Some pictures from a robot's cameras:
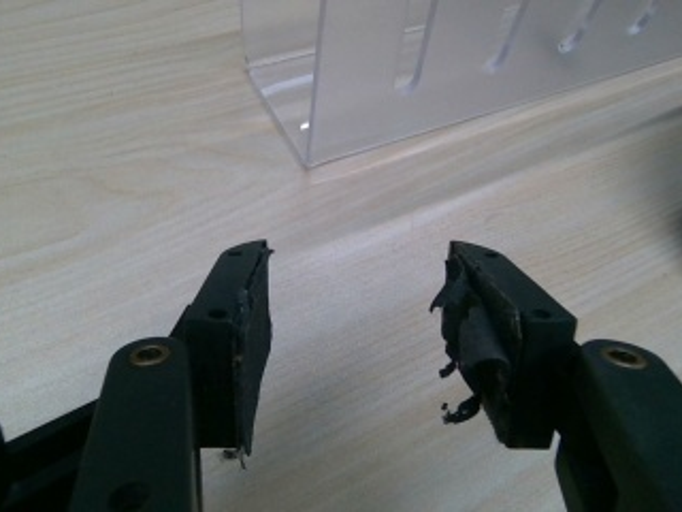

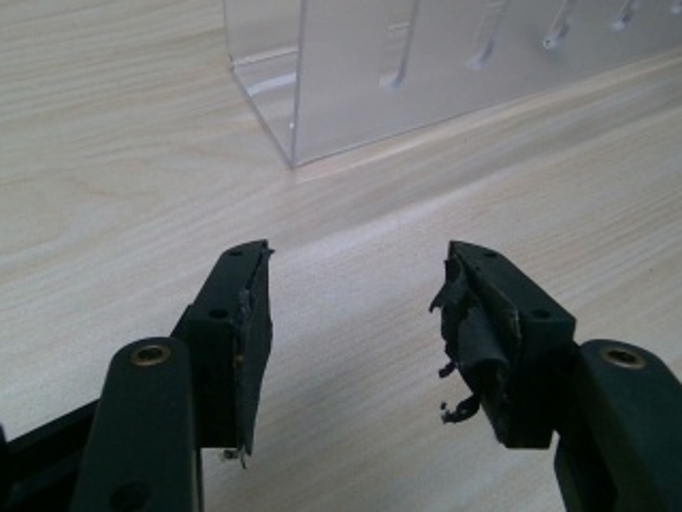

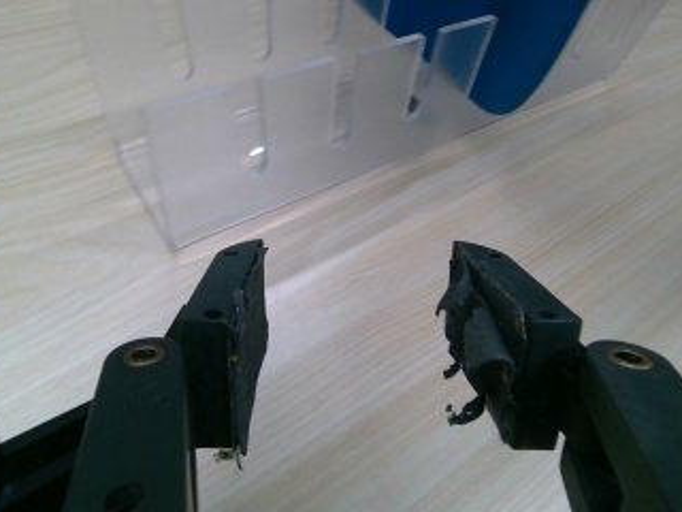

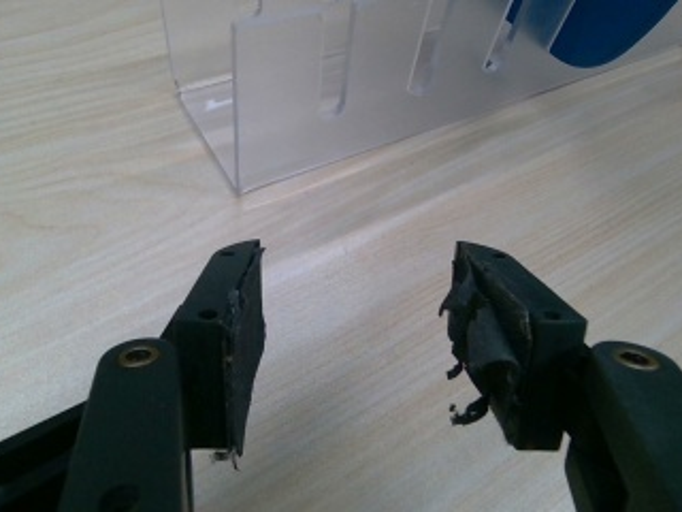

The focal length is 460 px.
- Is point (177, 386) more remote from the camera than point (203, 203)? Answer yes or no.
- no
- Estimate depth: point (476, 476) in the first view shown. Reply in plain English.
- Maybe 0.123 metres.
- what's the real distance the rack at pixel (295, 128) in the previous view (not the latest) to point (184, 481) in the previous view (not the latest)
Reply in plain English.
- Estimated: 0.135 metres.
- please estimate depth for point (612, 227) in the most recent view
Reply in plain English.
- It's 0.191 metres away.
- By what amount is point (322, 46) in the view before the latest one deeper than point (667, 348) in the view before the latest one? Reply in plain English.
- About 0.043 metres.
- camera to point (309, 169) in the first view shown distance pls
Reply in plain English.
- That's 0.174 metres.
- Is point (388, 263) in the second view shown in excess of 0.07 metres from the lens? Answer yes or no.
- yes
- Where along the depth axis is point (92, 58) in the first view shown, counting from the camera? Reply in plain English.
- Close to 0.192 metres.
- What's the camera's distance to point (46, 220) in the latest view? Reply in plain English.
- That's 0.150 metres.
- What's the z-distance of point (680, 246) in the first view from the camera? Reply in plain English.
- It's 0.177 metres away.
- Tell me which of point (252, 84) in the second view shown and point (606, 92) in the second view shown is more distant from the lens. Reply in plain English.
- Point (606, 92) in the second view shown.
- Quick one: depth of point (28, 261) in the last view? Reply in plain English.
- Around 0.141 metres.
